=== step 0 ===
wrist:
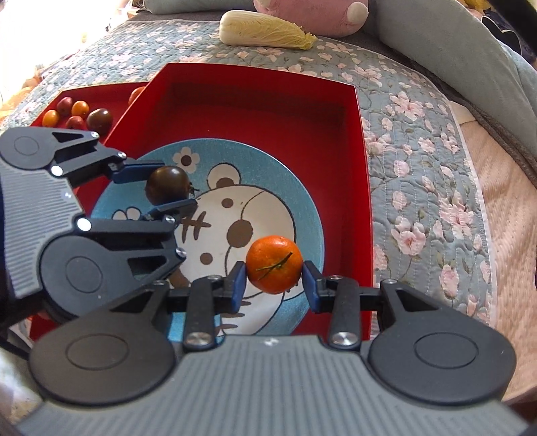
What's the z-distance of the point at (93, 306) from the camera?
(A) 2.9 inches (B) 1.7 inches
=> A
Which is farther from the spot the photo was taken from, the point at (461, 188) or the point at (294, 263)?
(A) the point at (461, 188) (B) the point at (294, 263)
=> A
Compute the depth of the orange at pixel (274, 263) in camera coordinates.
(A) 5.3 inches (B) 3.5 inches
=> A
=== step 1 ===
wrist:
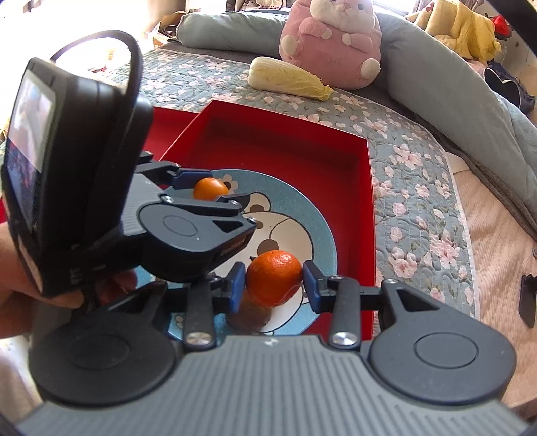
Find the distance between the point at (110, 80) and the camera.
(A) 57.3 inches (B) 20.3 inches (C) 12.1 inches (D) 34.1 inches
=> B
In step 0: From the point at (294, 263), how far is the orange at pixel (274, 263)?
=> 0.4 inches.
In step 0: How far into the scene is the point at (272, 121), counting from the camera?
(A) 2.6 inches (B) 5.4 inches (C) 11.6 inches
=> C
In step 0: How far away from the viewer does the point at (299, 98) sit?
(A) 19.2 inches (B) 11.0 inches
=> B
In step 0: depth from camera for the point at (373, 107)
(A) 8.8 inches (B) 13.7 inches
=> B
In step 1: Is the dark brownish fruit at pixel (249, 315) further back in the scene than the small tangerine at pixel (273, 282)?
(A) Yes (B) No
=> A
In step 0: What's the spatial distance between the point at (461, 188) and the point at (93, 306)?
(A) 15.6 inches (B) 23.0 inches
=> A
